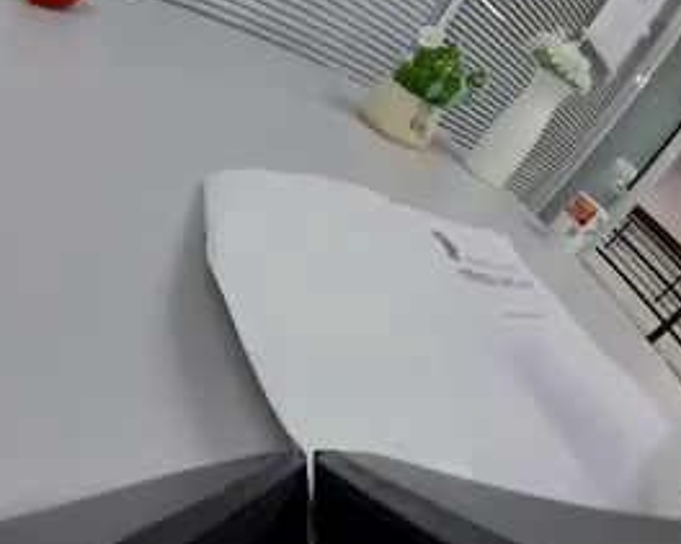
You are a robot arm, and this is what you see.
Along the camera's viewing axis, point (145, 460) is ten centimetres out.
Of point (236, 413) and point (501, 241), the camera is farther from point (501, 241).
Of point (625, 125) and point (202, 375), the one farther from the camera is point (625, 125).
The real-world distance between point (202, 375) and point (202, 27) is approximately sixty-six centimetres.
Out of point (220, 125) and point (202, 27), closest to the camera is point (220, 125).
A string stretched from point (145, 460) to point (625, 125) would measure two hundred forty-two centimetres.
